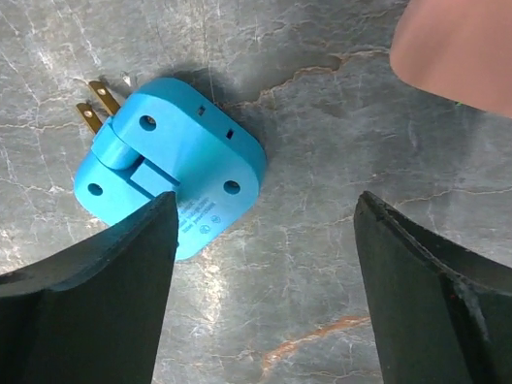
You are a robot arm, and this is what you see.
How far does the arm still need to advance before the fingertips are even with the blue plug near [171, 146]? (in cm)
1.0
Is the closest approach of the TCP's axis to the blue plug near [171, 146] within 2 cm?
no
